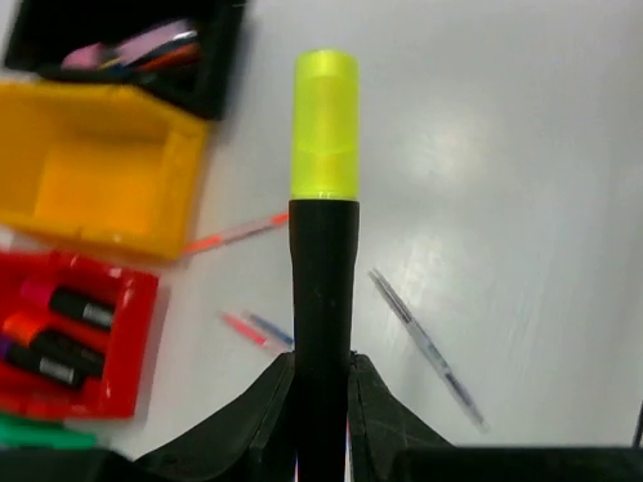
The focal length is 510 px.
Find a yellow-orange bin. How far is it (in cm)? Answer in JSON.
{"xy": [94, 165], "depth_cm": 47.1}
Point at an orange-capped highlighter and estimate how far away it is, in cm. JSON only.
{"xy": [27, 327], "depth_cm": 43.8}
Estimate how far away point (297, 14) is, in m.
0.461
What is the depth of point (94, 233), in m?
0.380
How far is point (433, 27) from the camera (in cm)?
43.7
